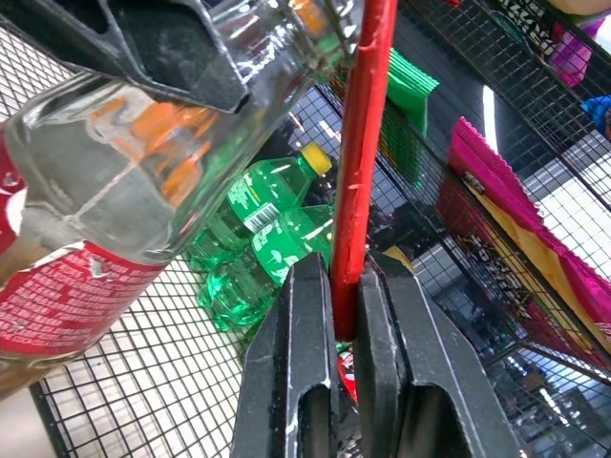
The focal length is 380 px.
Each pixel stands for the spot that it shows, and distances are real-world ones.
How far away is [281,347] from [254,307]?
9.89 inches

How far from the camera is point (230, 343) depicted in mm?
318

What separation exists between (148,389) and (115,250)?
141 millimetres

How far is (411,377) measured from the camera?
59 millimetres

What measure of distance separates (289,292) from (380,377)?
24mm

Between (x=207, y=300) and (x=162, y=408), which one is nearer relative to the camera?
(x=162, y=408)

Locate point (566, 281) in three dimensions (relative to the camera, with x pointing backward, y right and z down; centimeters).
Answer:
(-17.1, 12.1, 2.4)

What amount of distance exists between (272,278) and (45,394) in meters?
0.17

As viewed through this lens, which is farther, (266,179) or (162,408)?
(266,179)

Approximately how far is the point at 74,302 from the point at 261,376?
6.7cm

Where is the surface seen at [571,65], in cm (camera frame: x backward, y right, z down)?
(-31.7, 22.9, -14.0)

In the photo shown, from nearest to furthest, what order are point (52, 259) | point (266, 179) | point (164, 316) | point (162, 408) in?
1. point (52, 259)
2. point (162, 408)
3. point (164, 316)
4. point (266, 179)

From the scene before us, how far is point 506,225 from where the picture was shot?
0.613 ft

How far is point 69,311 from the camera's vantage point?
0.10 meters

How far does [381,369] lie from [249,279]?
24.7 cm

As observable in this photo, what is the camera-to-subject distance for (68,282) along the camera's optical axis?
3.78 inches

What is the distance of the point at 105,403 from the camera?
17.7 cm

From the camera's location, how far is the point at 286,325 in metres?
0.07

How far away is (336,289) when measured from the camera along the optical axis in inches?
3.20

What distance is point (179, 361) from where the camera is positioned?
0.24 m

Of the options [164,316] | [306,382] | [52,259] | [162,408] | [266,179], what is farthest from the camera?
[266,179]

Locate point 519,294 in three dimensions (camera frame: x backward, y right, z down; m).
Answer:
(-0.252, 0.146, 0.044)

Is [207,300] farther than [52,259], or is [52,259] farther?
[207,300]
